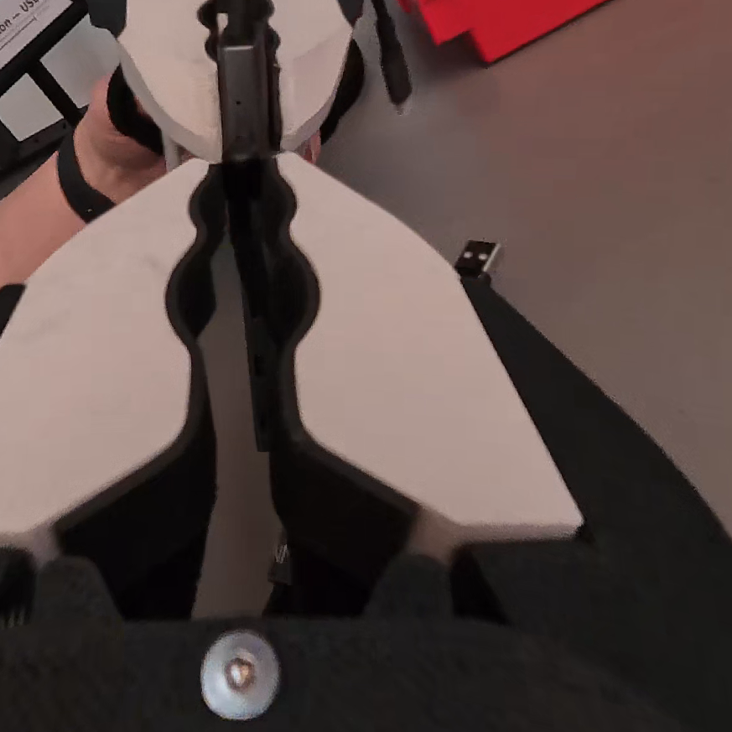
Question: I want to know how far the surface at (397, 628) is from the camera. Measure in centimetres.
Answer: approximately 6 cm

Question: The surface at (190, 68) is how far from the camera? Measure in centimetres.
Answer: approximately 15 cm

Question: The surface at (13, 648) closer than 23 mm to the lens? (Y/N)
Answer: N

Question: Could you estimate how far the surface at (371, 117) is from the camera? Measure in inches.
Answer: approximately 14 in

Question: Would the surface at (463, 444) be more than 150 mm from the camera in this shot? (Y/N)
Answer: N

